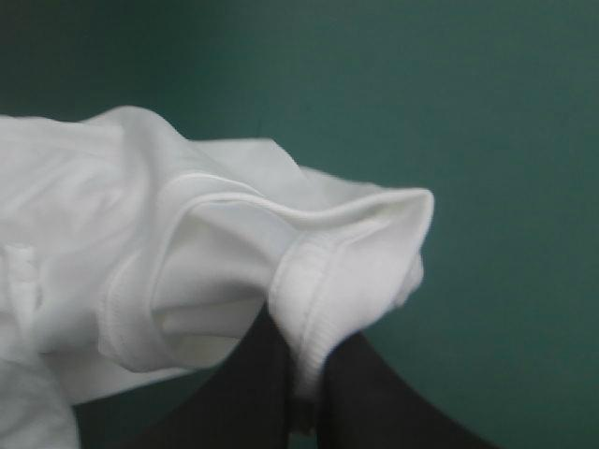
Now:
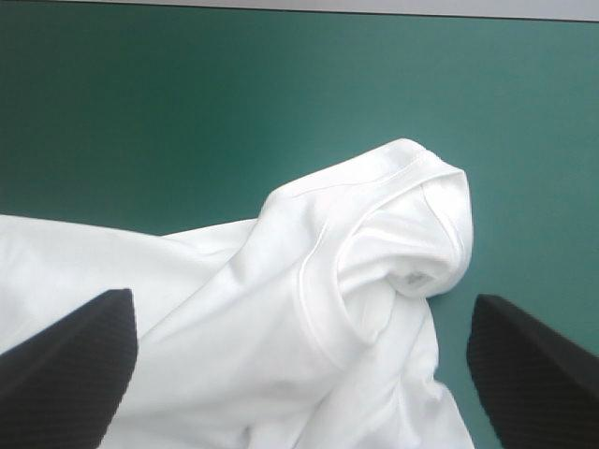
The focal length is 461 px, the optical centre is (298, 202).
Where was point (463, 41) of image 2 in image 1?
out of view
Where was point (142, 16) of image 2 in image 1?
out of view
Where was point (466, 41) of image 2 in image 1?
out of view
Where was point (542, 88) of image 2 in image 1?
out of view
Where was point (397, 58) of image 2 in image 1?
out of view
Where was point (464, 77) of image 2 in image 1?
out of view
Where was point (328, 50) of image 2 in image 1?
out of view
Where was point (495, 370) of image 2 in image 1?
on the gripper
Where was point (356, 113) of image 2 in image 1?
out of view
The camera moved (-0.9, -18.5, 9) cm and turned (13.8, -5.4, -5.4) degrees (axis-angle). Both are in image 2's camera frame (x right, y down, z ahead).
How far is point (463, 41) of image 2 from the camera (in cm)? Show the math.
Match in image 1: out of view, so can't triangulate
Estimated depth ≈ 35.6 cm
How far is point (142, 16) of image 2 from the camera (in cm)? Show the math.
Match in image 1: out of view, so can't triangulate
Estimated depth ≈ 40.5 cm
